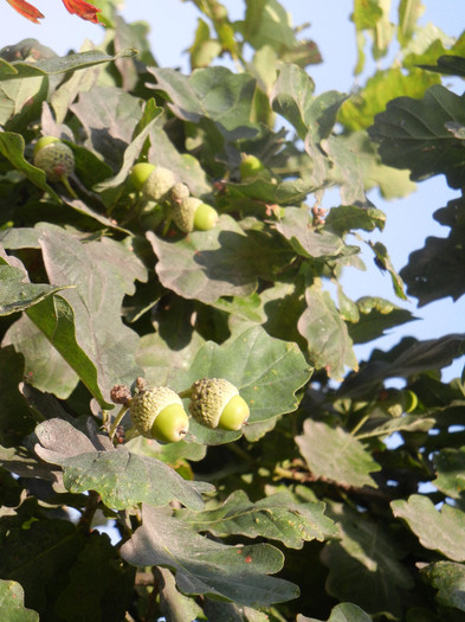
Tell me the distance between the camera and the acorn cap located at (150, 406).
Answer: 39.9 cm
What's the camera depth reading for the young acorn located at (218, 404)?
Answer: 40.7 cm
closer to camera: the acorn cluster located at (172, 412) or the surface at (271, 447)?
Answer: the acorn cluster located at (172, 412)
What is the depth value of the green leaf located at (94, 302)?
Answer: 44.4 cm
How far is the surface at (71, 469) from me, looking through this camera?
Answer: 37.8 cm
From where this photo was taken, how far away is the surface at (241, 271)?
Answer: 50.8 cm
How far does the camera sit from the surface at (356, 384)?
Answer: 57.9 cm
